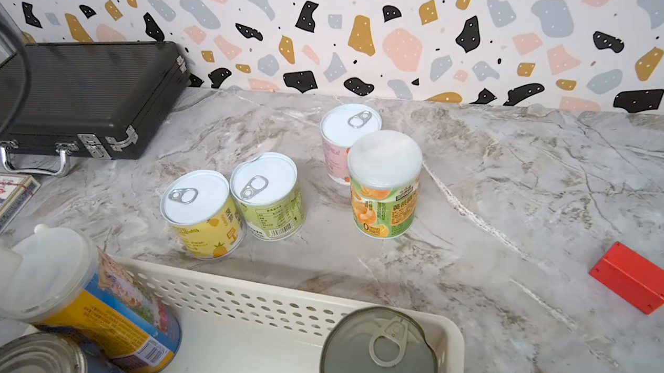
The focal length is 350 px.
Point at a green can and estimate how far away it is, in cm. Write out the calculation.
Pixel: (267, 194)
Endpoints: (238, 209), (298, 186)
Size in pixels = √((298 − 238)² + (209 − 186)²) = 64 px
Physical size ≈ 7.0 cm
Distance from the camera = focal length × physical size ÷ size in pixels = 350 × 7.0 ÷ 64 = 38.3 cm
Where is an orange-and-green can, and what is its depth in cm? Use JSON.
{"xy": [385, 183], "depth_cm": 34.2}
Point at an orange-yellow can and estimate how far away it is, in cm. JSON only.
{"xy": [105, 307], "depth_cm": 26.2}
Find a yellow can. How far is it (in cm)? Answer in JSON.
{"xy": [198, 210], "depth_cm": 37.3}
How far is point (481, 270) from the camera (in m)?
0.374
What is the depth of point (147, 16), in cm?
57.0
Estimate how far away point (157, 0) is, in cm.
54.7
